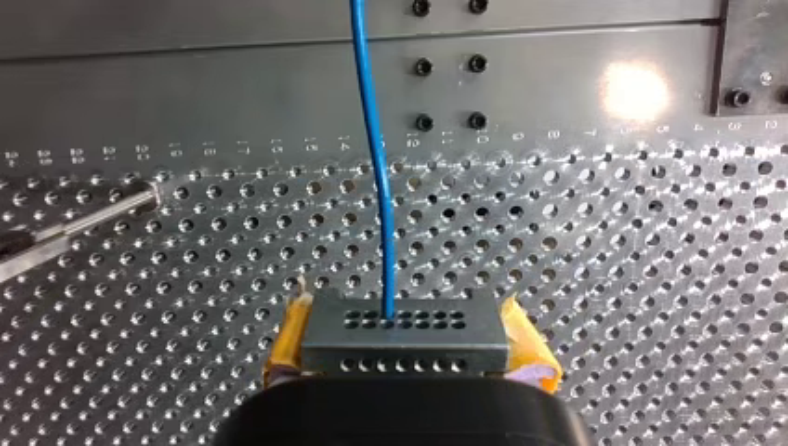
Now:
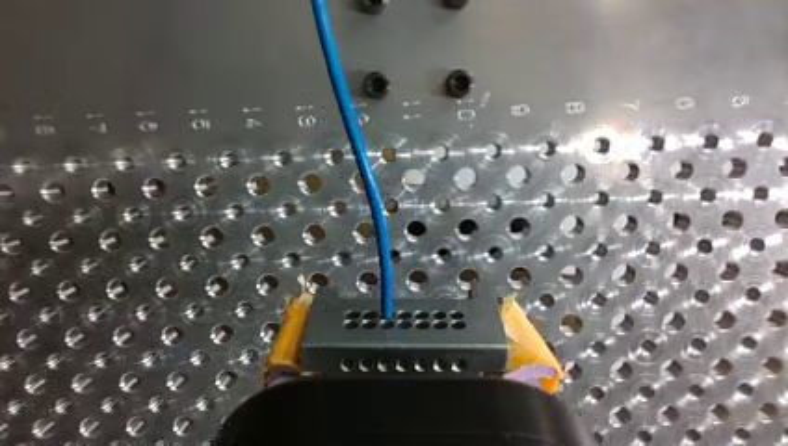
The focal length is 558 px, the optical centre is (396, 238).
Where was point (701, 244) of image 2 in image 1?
[637, 222]
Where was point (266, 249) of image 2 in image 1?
[351, 228]
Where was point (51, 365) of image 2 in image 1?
[209, 303]
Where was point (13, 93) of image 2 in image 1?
[186, 128]
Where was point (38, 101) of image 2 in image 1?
[202, 133]
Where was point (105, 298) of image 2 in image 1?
[245, 259]
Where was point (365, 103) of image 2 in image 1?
[416, 133]
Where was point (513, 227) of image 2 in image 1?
[513, 212]
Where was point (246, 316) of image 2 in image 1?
[337, 271]
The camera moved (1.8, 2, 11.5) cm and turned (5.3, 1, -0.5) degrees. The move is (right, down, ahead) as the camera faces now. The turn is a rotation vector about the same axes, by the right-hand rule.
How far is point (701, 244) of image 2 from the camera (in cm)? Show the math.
Same point in image 1: (637, 222)
Lens distortion: small
Corrected for the turn = (637, 222) rotated by (-5.3, -1, 0.5) degrees = (626, 276)
Disparity in x = 626 − 701 = -75 px
Pixels from centre = 626 − 396 = 230 px
Depth = (focal length × move right − pixels from centre × move ahead) / disparity = (558 × 1.8 − 230 × 11.5) / (-75) = (1004.4 − 2645) / (-75) = -1640.6 / (-75) = 21.9 cm
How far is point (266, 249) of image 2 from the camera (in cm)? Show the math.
Same point in image 1: (351, 228)
Lens distortion: small
Corrected for the turn = (351, 228) rotated by (-5.3, -1, 0.5) degrees = (341, 279)
Disparity in x = 341 − 266 = 75 px
Pixels from centre = 341 − 396 = -55 px
Depth = (focal length × move right − pixels from centre × move ahead) / disparity = (558 × 1.8 − (-55) × 11.5) / 75 = (1004.4 − (-632.5)) / 75 = 1636.9 / 75 = 21.8 cm
